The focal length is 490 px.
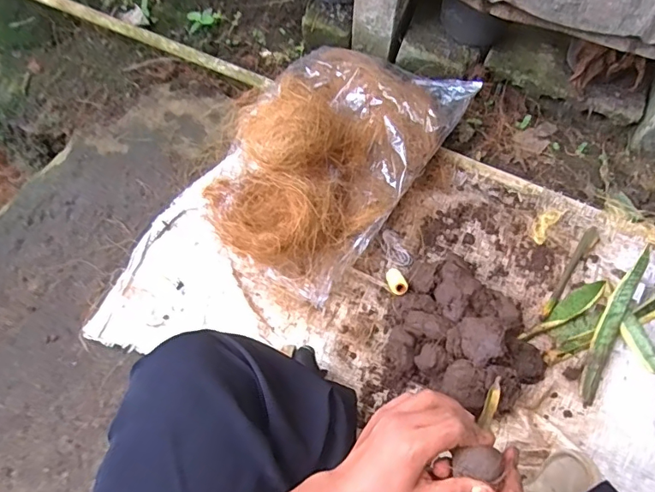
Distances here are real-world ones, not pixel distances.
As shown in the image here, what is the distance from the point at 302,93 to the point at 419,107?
0.705ft

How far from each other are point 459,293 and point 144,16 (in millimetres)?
822

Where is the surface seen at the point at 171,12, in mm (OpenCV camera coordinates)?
(-324, -487, 1039)

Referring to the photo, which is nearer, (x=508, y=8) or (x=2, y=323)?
(x=508, y=8)

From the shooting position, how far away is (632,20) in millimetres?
577

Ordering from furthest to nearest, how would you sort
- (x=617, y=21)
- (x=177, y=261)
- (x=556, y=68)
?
(x=556, y=68) > (x=177, y=261) > (x=617, y=21)

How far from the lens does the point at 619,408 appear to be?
26.47 inches

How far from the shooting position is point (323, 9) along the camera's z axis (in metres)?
0.938

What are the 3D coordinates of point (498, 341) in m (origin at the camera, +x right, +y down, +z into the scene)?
(0.227, 0.126, 0.632)

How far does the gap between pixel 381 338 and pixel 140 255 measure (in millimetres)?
393

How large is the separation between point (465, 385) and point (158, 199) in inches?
21.95

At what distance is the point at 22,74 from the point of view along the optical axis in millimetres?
962

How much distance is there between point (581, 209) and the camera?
2.621 ft

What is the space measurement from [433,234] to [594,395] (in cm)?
33.2

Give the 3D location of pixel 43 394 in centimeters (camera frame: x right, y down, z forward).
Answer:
(-38.5, 20.2, 68.5)

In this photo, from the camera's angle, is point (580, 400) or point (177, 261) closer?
point (580, 400)

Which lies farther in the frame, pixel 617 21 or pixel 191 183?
pixel 191 183

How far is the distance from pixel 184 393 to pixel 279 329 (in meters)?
0.282

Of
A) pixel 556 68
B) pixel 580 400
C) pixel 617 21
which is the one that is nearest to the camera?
pixel 617 21

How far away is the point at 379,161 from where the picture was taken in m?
0.764

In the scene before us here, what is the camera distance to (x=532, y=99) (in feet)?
2.904

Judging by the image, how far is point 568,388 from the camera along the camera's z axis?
2.236 ft

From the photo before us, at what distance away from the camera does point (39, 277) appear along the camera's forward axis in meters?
0.764
